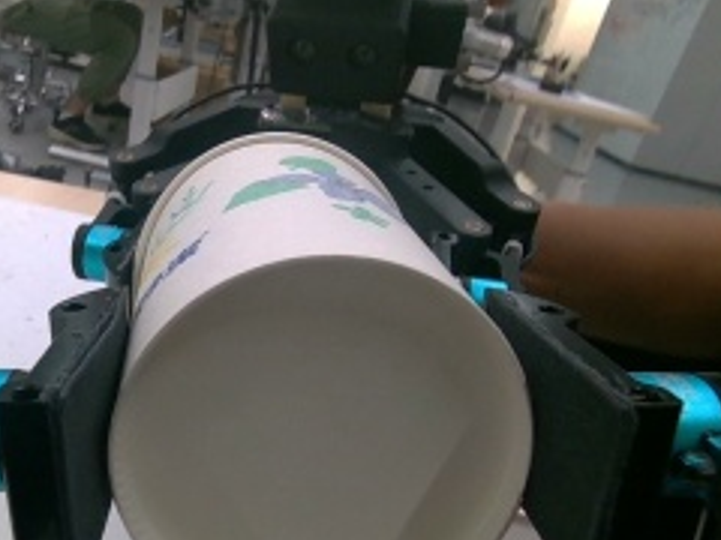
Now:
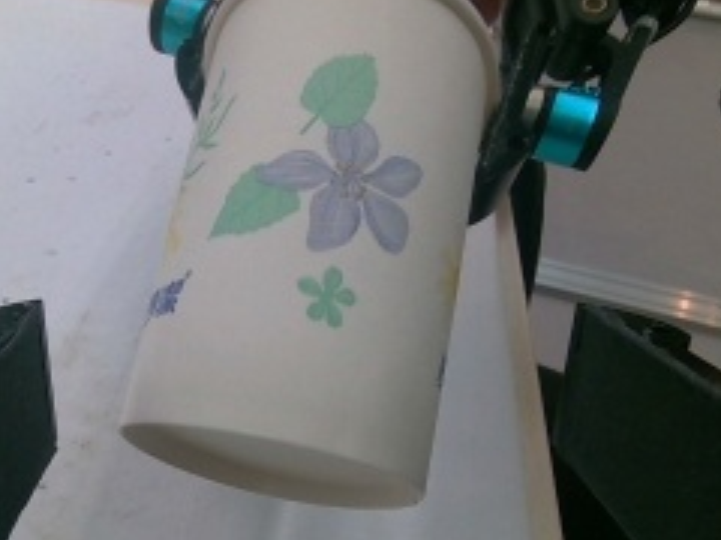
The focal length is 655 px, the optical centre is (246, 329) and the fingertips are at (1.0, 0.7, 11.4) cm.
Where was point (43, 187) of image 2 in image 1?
out of view
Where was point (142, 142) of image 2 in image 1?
[3, 320]
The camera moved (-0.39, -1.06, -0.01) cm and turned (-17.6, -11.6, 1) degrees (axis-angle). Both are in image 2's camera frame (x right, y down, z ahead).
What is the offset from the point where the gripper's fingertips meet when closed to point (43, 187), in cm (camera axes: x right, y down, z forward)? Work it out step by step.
Same point in image 1: out of view, so can't triangulate
Depth ≈ 30.9 cm
Right of the camera = (x - centre x) * depth / focal length = (43 - 246) * 30.9 / 655 = -9.6 cm
Down from the camera = (y - centre y) * depth / focal length = (187 - 329) * 30.9 / 655 = -6.7 cm
Offset = (right, down, depth) - fingertips = (-9.6, -6.7, 30.9) - (1.0, 0.7, 11.4) = (-10.6, -7.4, 19.5) cm
Is that point where the fingertips would close? no
